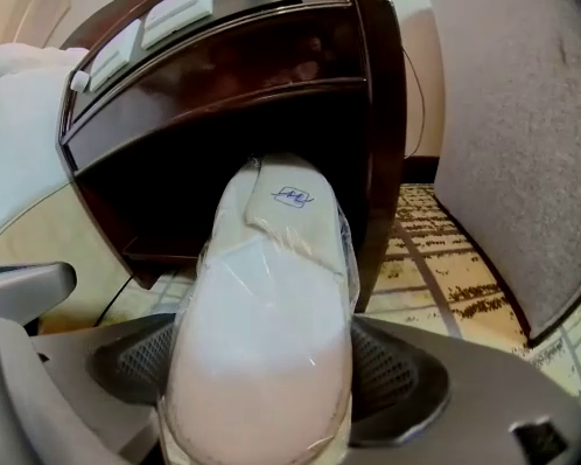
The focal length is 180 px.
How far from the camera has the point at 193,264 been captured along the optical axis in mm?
256

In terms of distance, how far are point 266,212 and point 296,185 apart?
0.107ft

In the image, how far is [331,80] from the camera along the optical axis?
112mm

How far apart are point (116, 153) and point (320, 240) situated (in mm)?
270

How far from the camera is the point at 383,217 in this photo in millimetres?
176

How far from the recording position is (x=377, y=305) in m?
0.286

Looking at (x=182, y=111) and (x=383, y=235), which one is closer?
(x=182, y=111)

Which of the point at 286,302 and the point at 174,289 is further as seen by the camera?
the point at 174,289

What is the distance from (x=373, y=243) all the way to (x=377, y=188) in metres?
0.066

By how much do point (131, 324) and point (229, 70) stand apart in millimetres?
188

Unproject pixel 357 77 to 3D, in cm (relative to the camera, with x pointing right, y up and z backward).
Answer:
(5.7, 11.8, -10.9)

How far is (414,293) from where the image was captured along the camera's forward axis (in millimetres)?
291

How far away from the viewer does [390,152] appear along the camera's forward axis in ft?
0.450

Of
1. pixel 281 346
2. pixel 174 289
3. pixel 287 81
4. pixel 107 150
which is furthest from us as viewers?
pixel 174 289

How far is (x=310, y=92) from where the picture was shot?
0.120 m

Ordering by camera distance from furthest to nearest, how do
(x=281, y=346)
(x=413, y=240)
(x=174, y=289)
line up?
(x=413, y=240), (x=174, y=289), (x=281, y=346)

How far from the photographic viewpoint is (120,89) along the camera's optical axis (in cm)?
10.4

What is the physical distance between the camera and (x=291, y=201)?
0.115 meters

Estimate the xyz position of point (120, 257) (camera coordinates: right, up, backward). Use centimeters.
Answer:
(-36.5, -6.0, -27.5)

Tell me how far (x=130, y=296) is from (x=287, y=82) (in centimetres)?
53.8

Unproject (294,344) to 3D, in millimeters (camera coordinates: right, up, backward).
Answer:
(3, -44, -63)

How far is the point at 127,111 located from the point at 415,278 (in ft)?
1.721

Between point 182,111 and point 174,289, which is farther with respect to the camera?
point 174,289
